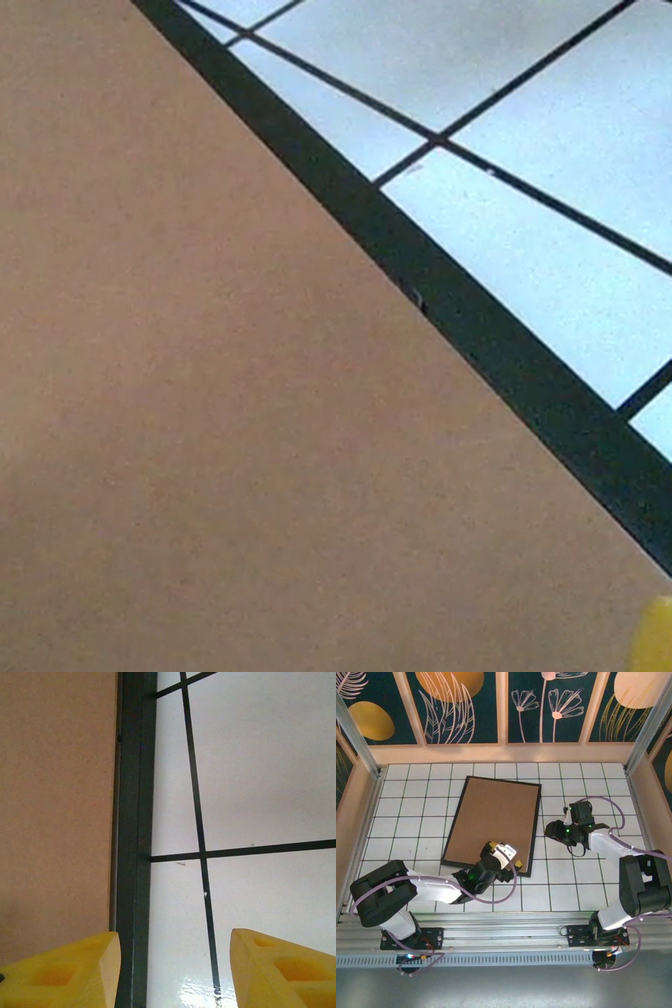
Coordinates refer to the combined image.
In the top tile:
Looking at this photo, what's the depth of the board near [24, 413] in cm?
21.8cm.
What's the z-distance of the point at [219, 628] from the camera in cm?
17.5cm.
In three-dimensional space, how far apart are the point at [221, 496] and the board near [24, 413] in cm?
6.3cm.
the point at [488, 409] further from lens than the point at [653, 119]
Reply YES or NO.
NO.
